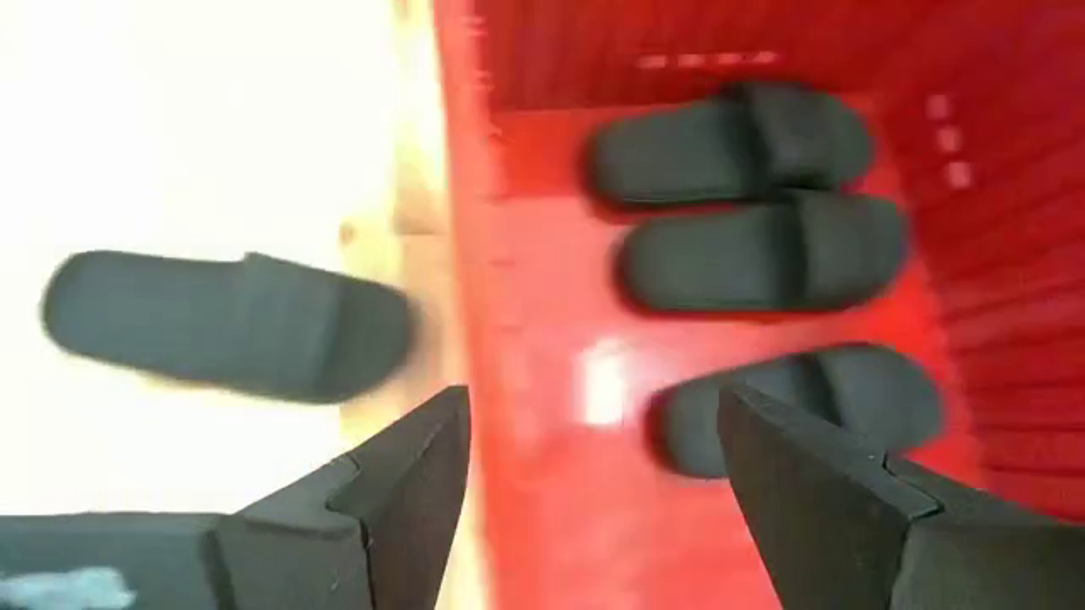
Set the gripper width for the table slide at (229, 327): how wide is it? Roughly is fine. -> 83 mm.
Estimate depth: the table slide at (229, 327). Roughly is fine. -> 342 mm.
